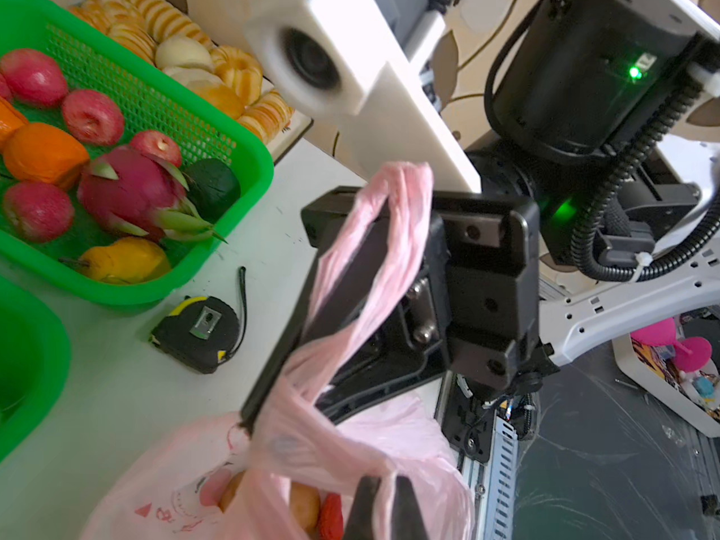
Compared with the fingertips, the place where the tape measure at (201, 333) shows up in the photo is higher.
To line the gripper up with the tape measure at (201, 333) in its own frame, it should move 18.5 centimetres left and 12.9 centimetres down.
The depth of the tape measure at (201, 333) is 38.6 centimetres.
